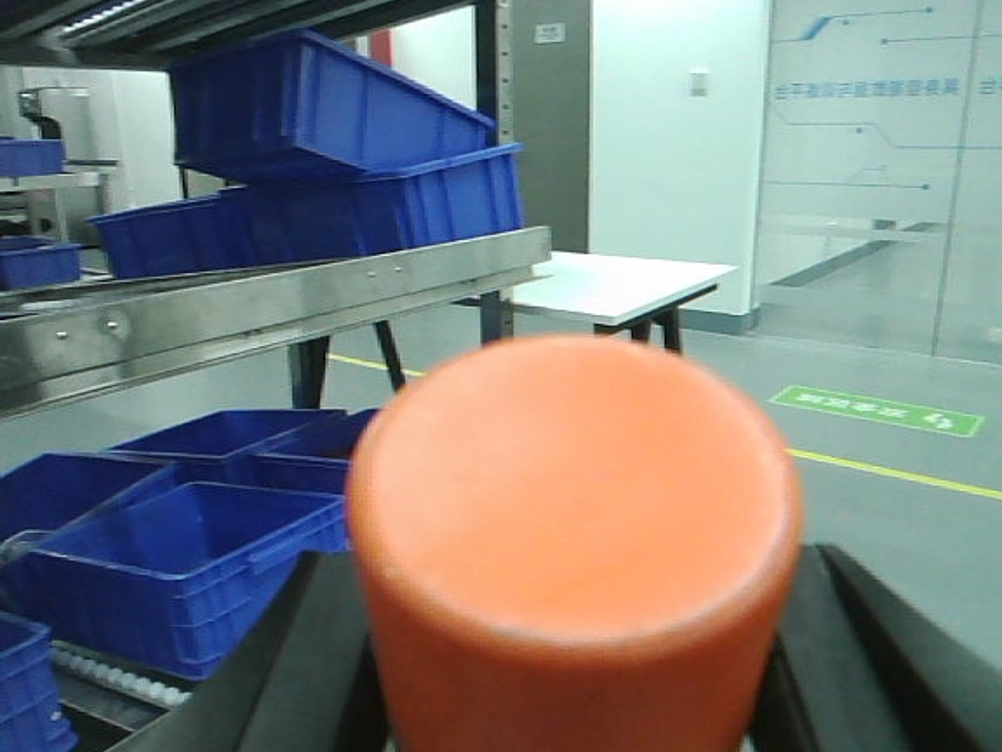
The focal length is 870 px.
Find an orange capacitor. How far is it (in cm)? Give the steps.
Location: (574, 557)
Opposite edges: (360, 575), (792, 575)
Apparent size = 792 − 360 = 432 px
True size ≈ 3.8 cm
Depth = focal length × true size ÷ apparent size = 870 × 3.8 ÷ 432 = 7.7 cm
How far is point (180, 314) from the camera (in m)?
0.908
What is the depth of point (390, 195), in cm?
128.1
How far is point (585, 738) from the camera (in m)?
0.075
